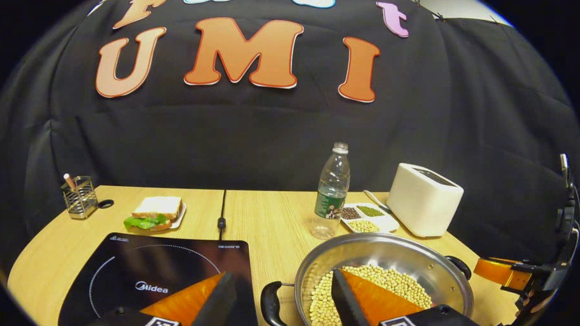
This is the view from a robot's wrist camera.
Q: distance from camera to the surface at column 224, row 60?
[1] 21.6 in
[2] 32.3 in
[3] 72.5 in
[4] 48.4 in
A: [1]
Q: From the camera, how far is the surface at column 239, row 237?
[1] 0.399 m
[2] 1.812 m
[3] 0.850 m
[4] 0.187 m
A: [1]
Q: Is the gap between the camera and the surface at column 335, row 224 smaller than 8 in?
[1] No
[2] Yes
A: [1]
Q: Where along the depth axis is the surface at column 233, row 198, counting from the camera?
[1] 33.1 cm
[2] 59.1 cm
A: [2]
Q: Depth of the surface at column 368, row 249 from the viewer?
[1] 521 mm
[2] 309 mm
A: [2]
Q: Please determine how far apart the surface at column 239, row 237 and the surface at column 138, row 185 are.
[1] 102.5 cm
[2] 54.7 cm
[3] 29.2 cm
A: [2]
